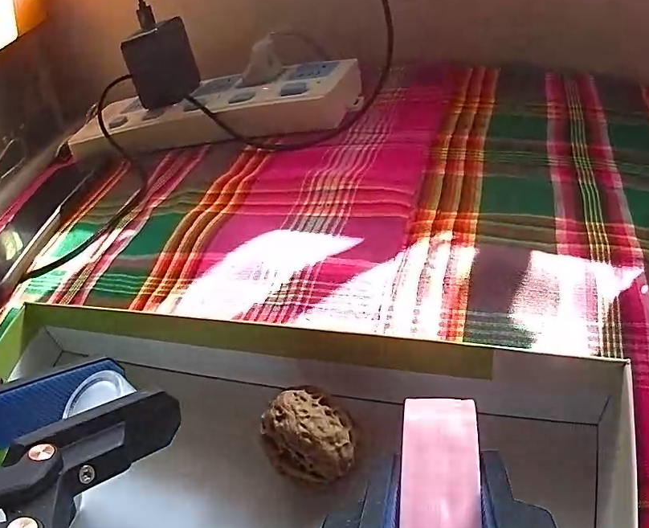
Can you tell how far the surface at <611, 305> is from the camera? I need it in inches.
6.5 inches

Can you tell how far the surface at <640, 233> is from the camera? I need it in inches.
7.7 inches

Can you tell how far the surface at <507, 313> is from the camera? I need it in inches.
6.9 inches

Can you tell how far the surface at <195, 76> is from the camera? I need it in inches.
15.1 inches

